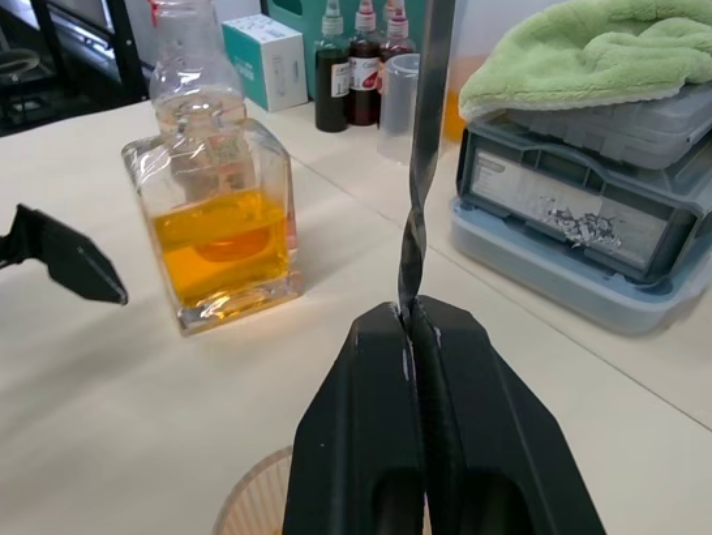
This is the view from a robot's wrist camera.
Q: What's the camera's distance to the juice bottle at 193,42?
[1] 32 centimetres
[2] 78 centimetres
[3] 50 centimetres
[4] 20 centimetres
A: [1]
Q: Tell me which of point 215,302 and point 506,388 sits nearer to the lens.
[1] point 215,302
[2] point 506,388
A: [2]
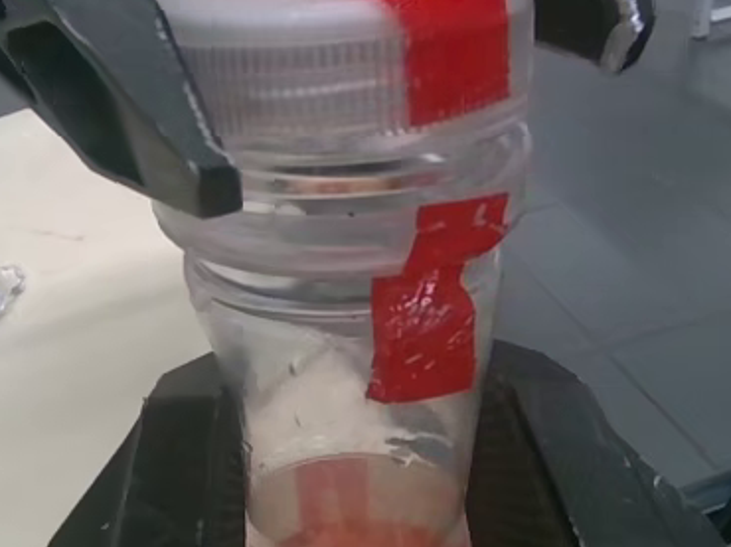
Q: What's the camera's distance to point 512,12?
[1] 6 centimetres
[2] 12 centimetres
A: [1]
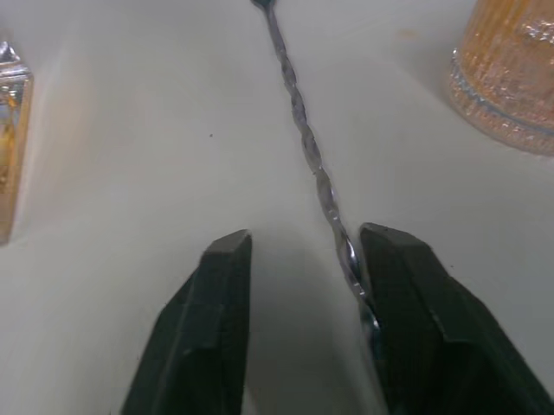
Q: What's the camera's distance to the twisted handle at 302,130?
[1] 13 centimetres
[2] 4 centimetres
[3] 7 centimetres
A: [1]
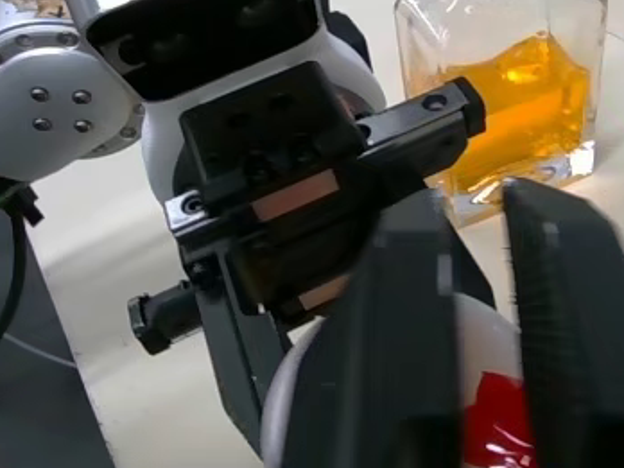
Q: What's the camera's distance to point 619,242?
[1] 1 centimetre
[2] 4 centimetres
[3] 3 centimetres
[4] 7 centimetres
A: [4]
